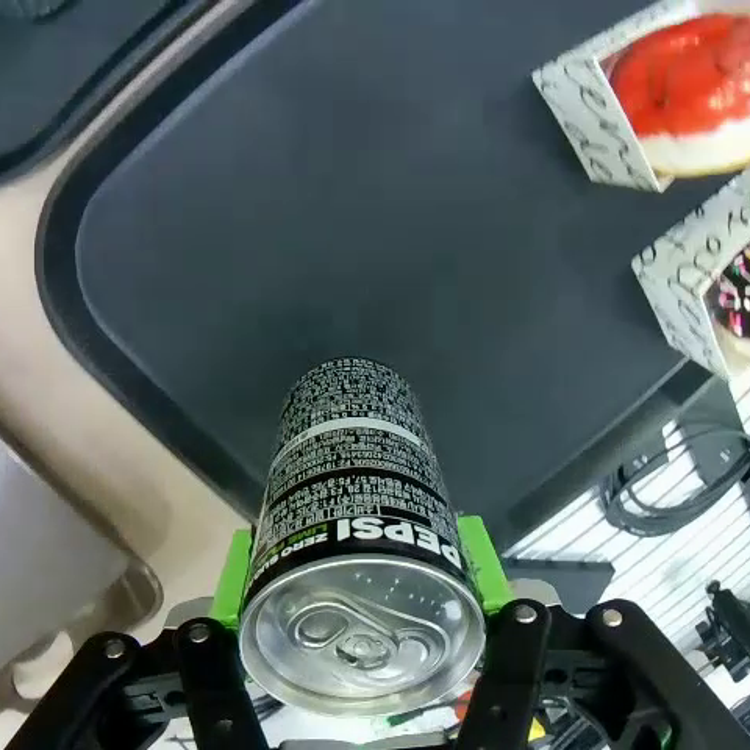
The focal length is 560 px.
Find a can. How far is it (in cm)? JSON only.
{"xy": [361, 624], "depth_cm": 10.8}
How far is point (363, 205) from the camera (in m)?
0.22
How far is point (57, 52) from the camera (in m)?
0.17
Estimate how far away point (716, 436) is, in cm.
45.8
